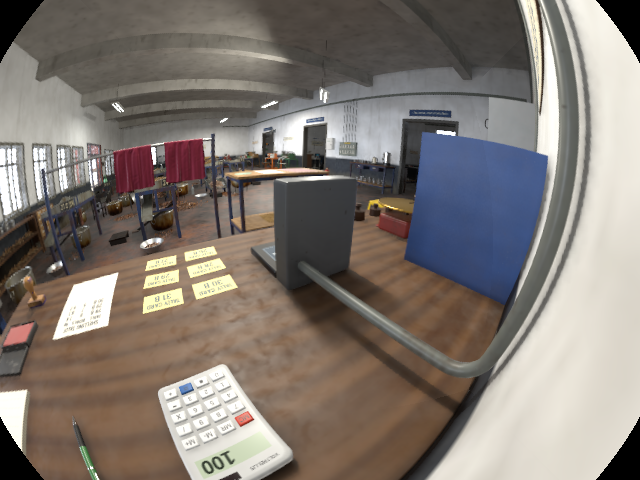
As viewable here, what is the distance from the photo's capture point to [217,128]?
1299.0 centimetres

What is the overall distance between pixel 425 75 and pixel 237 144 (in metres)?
13.624

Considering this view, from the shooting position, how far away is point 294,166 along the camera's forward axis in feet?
34.310

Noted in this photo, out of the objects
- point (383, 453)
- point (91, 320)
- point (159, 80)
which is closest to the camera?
point (383, 453)

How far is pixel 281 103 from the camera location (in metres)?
10.253

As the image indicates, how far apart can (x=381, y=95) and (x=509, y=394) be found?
747.5 cm

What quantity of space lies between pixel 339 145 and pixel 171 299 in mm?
8190

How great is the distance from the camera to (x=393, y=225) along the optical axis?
686 mm

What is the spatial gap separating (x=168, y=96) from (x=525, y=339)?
10.853 metres

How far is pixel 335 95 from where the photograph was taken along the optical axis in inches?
284.05

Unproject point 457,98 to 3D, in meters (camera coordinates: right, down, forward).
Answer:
(3.462, -3.563, 3.982)

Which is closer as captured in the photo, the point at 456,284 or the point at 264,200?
the point at 456,284

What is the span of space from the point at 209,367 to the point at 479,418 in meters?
0.296

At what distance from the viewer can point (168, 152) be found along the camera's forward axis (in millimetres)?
1354

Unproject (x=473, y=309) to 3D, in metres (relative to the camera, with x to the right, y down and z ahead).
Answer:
(0.301, 0.136, 0.345)

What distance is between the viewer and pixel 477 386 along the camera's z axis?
0.181 m

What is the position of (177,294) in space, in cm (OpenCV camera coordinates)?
(-27.4, 10.5, 35.4)

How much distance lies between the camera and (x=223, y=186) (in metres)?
5.486

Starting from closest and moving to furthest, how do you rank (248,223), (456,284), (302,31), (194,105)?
(456,284)
(248,223)
(302,31)
(194,105)

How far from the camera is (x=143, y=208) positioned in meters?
2.225

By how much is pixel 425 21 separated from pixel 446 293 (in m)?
4.107
